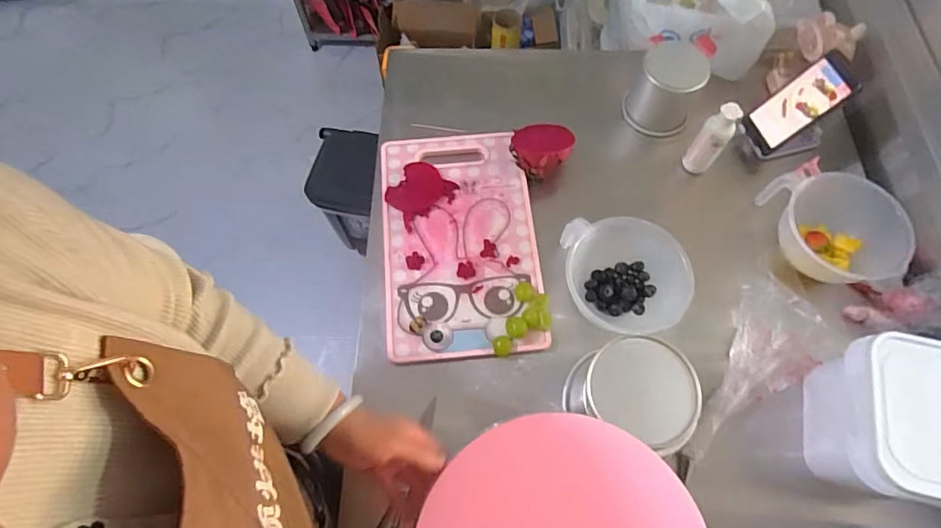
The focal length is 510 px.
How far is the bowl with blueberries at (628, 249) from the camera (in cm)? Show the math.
Endpoints: (565, 275), (694, 275)
Physical span ≈ 17.3 cm
Span in pixels = 694 - 565 = 129 px
Depth = focal length × physical span / span in pixels = 510 × 17.3 / 129 = 68.4 cm
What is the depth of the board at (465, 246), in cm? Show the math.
Endpoints: (465, 134), (465, 357)
Physical span ≈ 33.1 cm
Span in pixels = 357 - 134 = 223 px
Depth = focal length × physical span / span in pixels = 510 × 33.1 / 223 = 75.7 cm
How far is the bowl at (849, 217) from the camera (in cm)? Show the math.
Endpoints: (755, 199), (916, 248)
Physical span ≈ 23.3 cm
Span in pixels = √((916 - 755)² + (248 - 199)²) = 168 px
Depth = focal length × physical span / span in pixels = 510 × 23.3 / 168 = 70.7 cm
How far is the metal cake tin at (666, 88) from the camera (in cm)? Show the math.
Endpoints: (689, 43), (640, 132)
Physical span ≈ 16.2 cm
Span in pixels = √((689 - 640)² + (132 - 43)²) = 102 px
Depth = focal length × physical span / span in pixels = 510 × 16.2 / 102 = 81.0 cm
